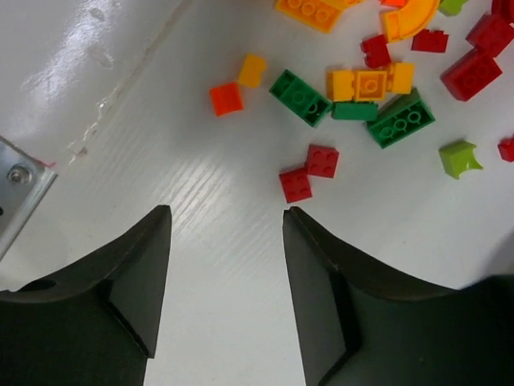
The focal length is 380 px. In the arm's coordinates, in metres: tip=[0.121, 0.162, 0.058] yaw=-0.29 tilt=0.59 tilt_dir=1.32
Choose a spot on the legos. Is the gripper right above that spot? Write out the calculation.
Legos: at (355, 80)
Spot straight below the gripper: (231, 162)
Gap right in the picture ≈ 0.067 m
Gap up in the picture ≈ 0.047 m
Picture right, in the arm's axes = (cos(yaw), sin(yaw)) = (cos(-0.29), sin(-0.29)) = (0.958, -0.286)
Picture up, in the arm's axes = (-sin(yaw), cos(yaw)) = (0.286, 0.958)
Move = gap right * picture right + gap up * picture up = 0.067 * (0.958, -0.286) + 0.047 * (0.286, 0.958) = (0.078, 0.026) m
Target = tip + move = (0.121, 0.162) + (0.078, 0.026) = (0.199, 0.188) m
Length of the move = sqrt(0.078^2 + 0.026^2) = 0.082 m
Lined up (within 0.02 m)? 0.082 >= 0.02, so no
